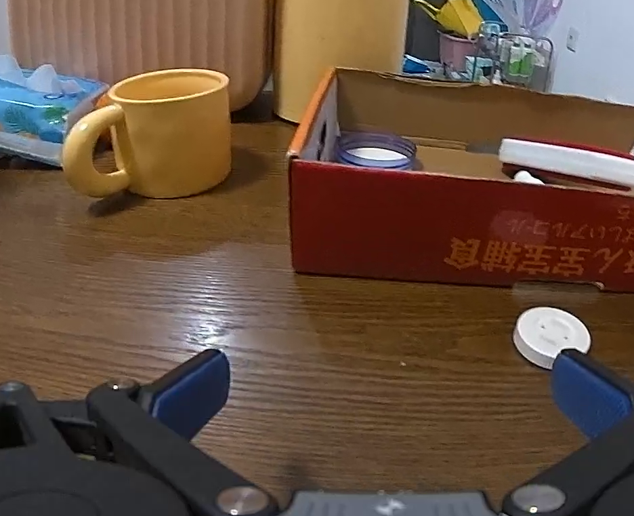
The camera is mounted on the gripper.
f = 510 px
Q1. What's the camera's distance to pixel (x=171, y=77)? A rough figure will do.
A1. It's roughly 41 cm from the lens.

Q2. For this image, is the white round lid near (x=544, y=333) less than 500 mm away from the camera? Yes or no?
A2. yes

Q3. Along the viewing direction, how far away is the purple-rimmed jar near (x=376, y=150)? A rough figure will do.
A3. That's 44 cm.

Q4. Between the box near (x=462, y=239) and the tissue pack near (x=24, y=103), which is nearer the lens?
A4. Going with the box.

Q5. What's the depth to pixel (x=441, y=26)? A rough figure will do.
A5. Around 256 cm.

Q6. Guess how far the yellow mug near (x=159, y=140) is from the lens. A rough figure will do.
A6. About 35 cm.

